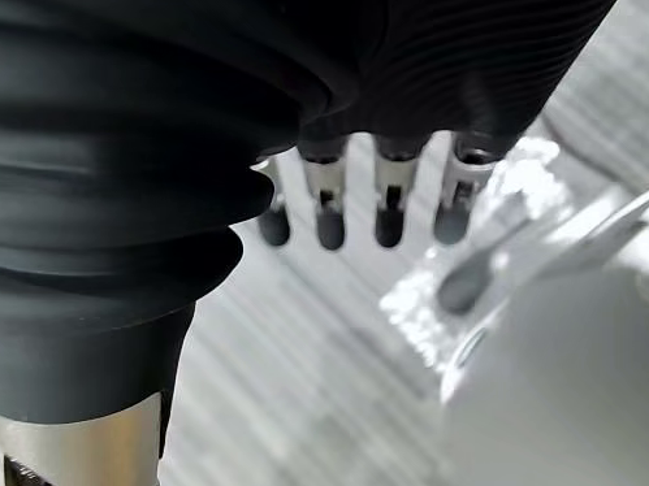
Is the camera more than 3 centimeters away from point (x=523, y=86)?
a. No b. Yes
b
dist point (x=66, y=312) to point (x=167, y=337) in cm?
2.3 centimeters
Point (x=523, y=86) to point (x=436, y=378), how far?
a. 36.5 centimeters b. 52.3 centimeters c. 74.8 centimeters d. 25.5 centimeters
b
